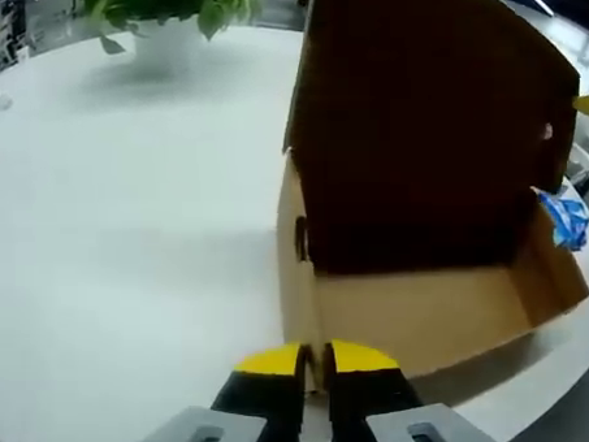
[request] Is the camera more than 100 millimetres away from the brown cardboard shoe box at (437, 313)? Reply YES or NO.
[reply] YES
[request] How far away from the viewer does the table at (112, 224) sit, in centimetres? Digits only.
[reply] 22.6
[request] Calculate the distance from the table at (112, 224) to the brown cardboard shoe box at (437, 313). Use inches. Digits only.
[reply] 12.2
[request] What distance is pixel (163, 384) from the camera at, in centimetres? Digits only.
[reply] 15.1
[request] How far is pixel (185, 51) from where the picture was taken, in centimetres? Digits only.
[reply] 42.2
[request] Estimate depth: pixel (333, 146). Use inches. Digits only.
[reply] 7.5
